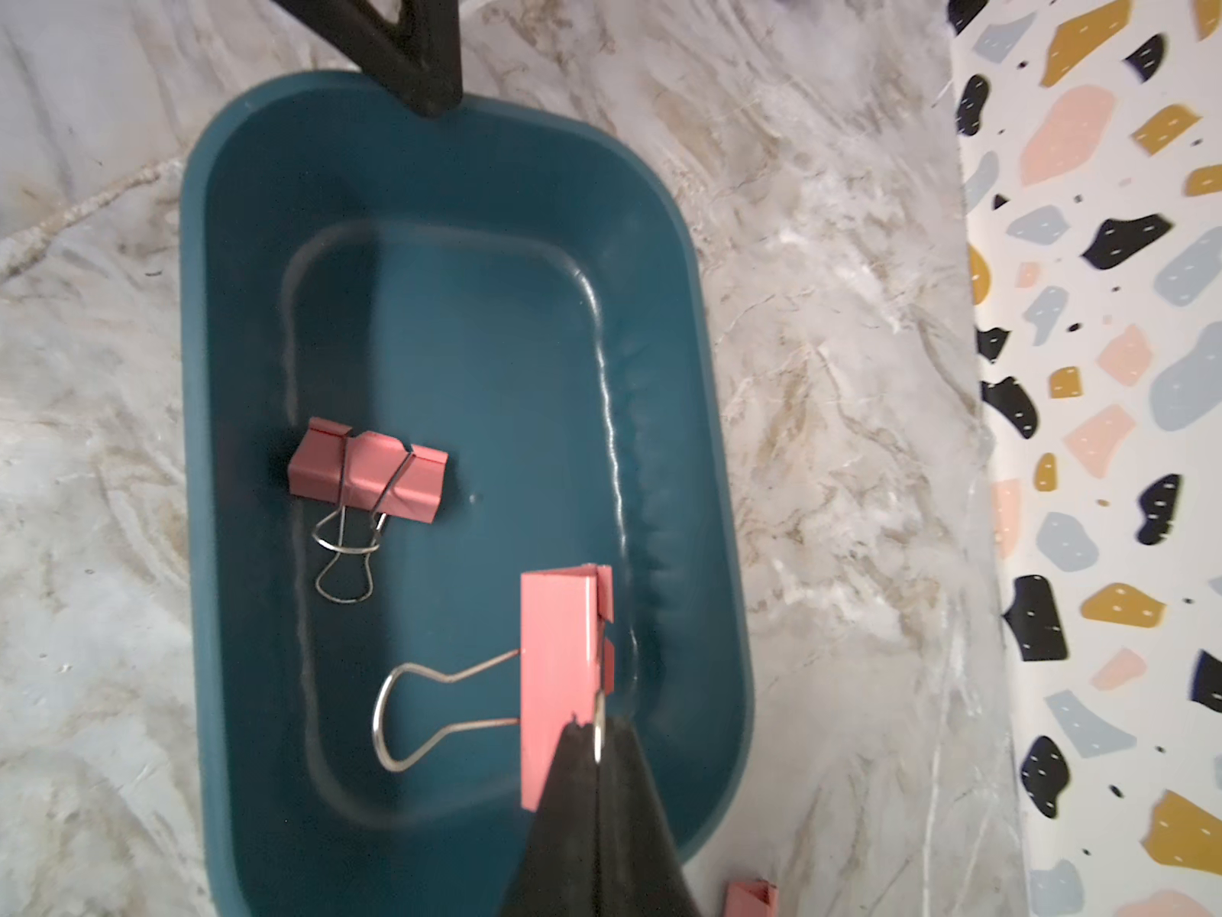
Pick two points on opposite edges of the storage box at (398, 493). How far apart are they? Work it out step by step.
Actual size ≈ 16.4 cm
Endpoints: (189, 502), (726, 480)
Size in pixels = √((726 - 189)² + (502 - 480)²) = 537 px
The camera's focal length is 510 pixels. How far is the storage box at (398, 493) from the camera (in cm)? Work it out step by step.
Depth = focal length · actual size / size in pixels = 510 · 16.4 / 537 = 15.6 cm
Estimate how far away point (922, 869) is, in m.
0.301
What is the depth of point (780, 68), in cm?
34.2
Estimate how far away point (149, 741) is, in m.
0.167
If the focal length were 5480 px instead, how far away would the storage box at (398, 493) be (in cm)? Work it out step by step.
Depth = focal length · actual size / size in pixels = 5480 · 16.4 / 537 = 167.4 cm
